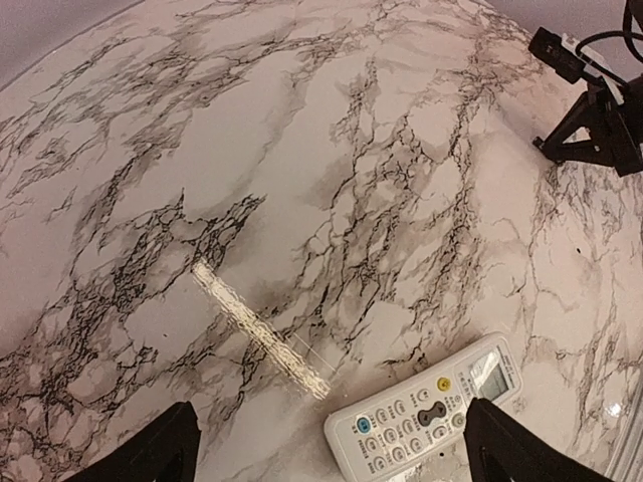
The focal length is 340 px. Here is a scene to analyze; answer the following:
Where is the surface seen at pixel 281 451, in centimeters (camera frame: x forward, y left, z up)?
(17.1, 2.6, -11.7)

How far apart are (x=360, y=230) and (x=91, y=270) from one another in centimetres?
18.5

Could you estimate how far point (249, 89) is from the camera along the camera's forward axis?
262 mm

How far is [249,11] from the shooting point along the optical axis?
1.009ft

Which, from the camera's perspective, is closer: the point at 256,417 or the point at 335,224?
the point at 256,417

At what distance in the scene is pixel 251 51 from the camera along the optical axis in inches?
11.06

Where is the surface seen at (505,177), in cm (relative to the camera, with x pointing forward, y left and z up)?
(27.7, -16.3, 6.5)

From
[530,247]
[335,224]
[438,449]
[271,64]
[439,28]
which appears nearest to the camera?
[438,449]

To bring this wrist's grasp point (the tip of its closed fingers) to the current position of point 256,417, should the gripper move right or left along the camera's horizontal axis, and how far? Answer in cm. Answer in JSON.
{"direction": "left", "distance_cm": 4.2}

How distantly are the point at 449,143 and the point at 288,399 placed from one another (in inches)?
9.53

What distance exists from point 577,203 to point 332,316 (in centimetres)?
28.7

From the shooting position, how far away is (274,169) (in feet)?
0.777

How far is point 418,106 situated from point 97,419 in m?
0.350

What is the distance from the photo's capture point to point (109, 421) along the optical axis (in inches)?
6.16

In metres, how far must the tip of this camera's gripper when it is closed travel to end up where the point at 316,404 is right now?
0.100

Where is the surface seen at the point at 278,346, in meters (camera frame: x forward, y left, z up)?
(0.193, 0.029, -0.058)

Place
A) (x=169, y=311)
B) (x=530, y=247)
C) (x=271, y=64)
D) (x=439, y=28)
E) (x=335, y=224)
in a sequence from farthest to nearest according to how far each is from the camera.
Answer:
(x=439, y=28), (x=271, y=64), (x=530, y=247), (x=335, y=224), (x=169, y=311)

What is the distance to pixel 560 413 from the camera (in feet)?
0.671

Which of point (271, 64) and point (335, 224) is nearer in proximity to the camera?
point (335, 224)

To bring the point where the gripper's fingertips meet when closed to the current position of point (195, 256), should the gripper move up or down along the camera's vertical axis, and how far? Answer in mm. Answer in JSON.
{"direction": "up", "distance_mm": 48}

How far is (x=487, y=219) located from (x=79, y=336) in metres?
0.310

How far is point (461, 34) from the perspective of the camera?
36.5 centimetres

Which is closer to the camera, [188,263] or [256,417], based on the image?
[256,417]

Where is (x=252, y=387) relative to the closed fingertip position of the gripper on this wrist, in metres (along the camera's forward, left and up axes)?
(0.089, 0.044, -0.027)

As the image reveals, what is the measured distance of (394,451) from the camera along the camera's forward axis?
0.524 ft

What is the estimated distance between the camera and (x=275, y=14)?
311 mm

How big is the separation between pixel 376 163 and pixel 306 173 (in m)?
0.055
